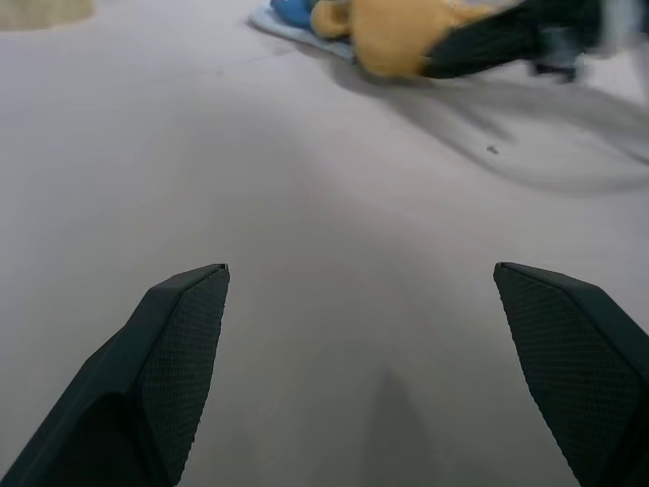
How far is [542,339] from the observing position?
8.2cm

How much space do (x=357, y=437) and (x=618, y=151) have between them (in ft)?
0.81

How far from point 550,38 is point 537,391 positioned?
0.26 meters

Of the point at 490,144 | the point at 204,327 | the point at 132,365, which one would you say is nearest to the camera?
the point at 132,365

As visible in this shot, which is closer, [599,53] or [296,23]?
[599,53]

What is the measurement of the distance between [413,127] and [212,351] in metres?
0.23

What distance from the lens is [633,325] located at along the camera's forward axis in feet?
0.22

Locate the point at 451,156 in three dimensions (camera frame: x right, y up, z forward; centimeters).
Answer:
(7.6, 5.5, 24.8)

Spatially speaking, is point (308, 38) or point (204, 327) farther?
point (308, 38)

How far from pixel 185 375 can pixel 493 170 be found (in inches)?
8.51

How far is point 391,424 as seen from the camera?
125 mm

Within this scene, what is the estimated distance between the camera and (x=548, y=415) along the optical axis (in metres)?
0.08

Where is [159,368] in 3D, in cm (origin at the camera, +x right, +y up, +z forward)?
(-2.7, -2.0, 6.4)

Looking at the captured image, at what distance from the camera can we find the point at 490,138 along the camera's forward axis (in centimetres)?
26.3

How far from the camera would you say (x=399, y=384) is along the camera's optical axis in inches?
5.34

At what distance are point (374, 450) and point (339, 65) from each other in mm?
314

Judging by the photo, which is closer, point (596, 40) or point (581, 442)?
point (581, 442)

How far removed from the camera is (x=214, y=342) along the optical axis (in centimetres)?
9.5

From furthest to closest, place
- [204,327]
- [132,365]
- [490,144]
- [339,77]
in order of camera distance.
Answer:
[339,77], [490,144], [204,327], [132,365]

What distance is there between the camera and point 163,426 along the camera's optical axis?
0.211ft

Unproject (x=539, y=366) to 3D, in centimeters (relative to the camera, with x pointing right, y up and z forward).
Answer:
(4.4, -2.5, 8.3)

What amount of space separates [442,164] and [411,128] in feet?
0.15

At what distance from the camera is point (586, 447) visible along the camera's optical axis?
6.9 cm
